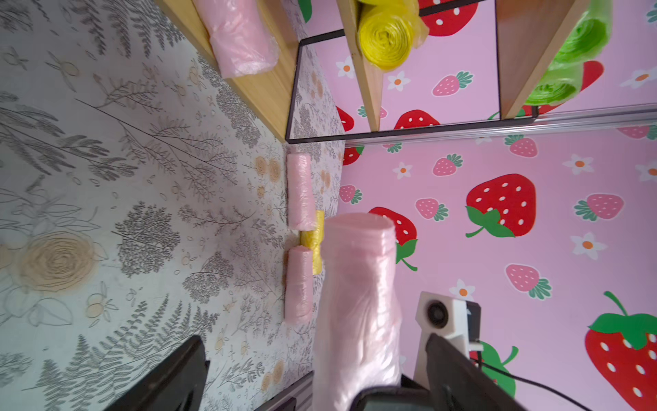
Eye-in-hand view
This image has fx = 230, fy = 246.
Suppose we store range-from-camera for the pale pink roll at (299, 256) and the pink trash-bag roll at (245, 46). Which gets the minimum of the two ranges, the pale pink roll at (299, 256) or the pink trash-bag roll at (245, 46)?
Options: the pale pink roll | the pink trash-bag roll
the pink trash-bag roll
If this scene were split into depth-ordered layers for compositing, would the layer for the pale pink roll at (299, 256) sit above the layer for the pink trash-bag roll at (245, 46)?
Options: no | yes
no
With y growing downward, would a filter keeping objects whose y is smaller than the y of the pale pink roll at (299, 256) keep the pink trash-bag roll at (245, 46)?
Options: no | yes
yes
